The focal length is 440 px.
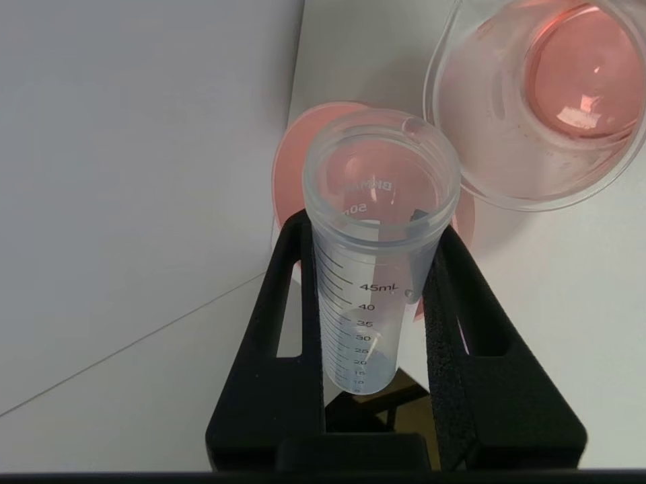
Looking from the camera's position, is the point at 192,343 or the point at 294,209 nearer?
the point at 294,209

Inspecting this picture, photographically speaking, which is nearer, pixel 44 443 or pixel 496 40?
pixel 496 40

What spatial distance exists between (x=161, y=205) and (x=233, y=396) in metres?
0.292

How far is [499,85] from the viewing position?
0.244 meters

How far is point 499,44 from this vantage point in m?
0.233

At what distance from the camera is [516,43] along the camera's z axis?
23.6 centimetres

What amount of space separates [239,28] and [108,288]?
0.718 ft

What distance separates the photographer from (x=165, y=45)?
271mm

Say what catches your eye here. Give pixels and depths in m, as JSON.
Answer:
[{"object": "emptied test tube", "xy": [376, 255], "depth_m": 0.100}]

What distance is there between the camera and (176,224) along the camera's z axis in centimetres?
36.0

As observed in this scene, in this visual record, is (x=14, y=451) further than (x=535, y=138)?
Yes

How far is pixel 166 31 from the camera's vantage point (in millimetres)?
267

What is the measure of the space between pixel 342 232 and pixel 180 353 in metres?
0.397

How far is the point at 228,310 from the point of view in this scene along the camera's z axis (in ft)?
1.552

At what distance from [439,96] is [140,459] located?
488 millimetres

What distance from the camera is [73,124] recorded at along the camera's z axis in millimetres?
257

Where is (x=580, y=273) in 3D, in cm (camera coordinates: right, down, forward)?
(16.0, 1.9, 26.6)

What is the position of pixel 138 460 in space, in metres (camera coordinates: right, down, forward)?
(-0.200, 0.237, 0.472)
